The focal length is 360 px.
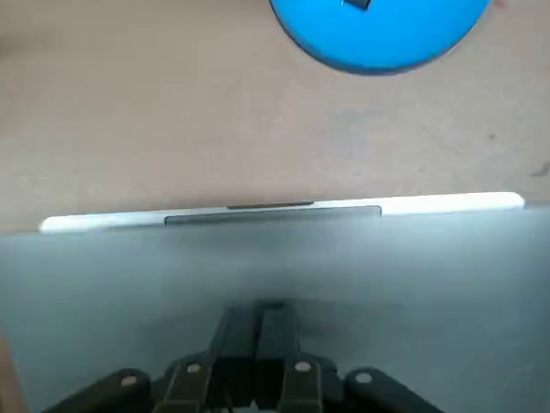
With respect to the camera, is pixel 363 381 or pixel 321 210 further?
pixel 321 210

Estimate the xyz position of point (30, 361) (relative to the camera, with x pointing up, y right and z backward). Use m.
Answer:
(-0.077, -0.121, -0.178)

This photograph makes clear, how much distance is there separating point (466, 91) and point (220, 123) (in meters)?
0.154

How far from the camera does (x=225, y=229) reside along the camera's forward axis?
16.1 centimetres

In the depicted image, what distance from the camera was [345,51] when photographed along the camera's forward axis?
21.4 centimetres

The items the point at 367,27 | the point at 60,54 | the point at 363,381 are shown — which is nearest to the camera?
the point at 363,381

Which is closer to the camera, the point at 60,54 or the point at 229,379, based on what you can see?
the point at 229,379

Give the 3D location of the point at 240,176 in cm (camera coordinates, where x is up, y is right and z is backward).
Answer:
(1.9, -2.2, -23.3)

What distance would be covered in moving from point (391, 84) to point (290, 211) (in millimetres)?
100

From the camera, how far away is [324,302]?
16.5cm

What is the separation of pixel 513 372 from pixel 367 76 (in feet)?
0.588

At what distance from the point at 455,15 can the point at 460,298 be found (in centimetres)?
16.1

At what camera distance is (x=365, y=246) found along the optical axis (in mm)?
160

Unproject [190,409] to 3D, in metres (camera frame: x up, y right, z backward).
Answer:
(-0.047, -0.019, -0.081)

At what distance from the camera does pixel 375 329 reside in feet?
0.544

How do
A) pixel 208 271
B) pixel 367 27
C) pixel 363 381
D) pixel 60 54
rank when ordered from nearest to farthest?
1. pixel 363 381
2. pixel 208 271
3. pixel 367 27
4. pixel 60 54

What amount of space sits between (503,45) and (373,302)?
0.178 metres

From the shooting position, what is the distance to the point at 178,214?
235mm

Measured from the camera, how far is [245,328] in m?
0.127

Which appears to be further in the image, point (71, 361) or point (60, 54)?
point (60, 54)

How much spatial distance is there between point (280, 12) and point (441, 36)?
9.6 centimetres

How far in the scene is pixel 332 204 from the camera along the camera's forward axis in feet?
0.744

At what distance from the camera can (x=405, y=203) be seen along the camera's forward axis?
220mm
